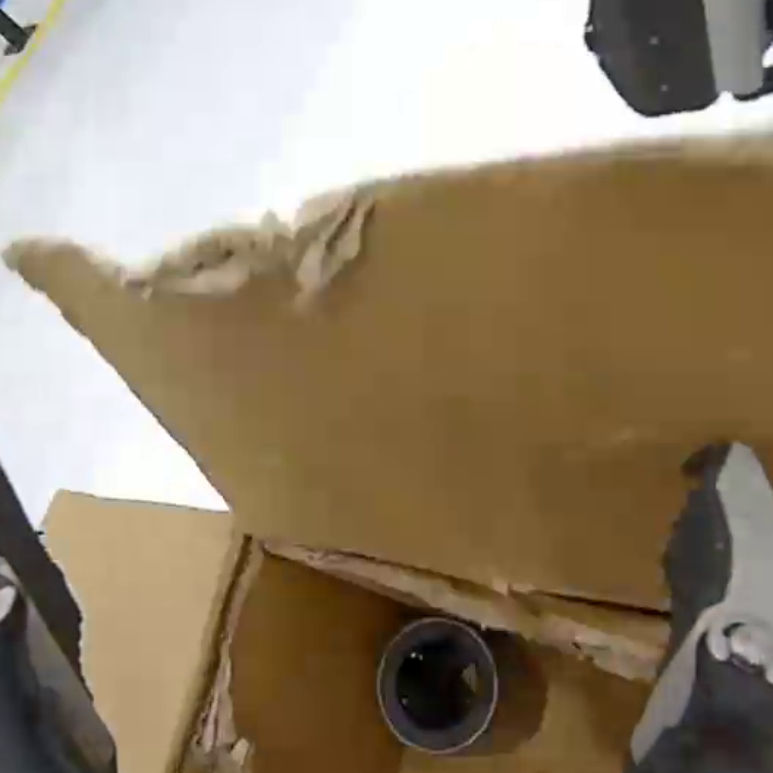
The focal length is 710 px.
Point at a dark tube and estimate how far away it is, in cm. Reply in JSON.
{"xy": [439, 679], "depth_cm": 29.6}
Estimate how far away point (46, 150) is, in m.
2.22
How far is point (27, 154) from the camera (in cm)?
226.4
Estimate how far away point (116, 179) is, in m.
1.93
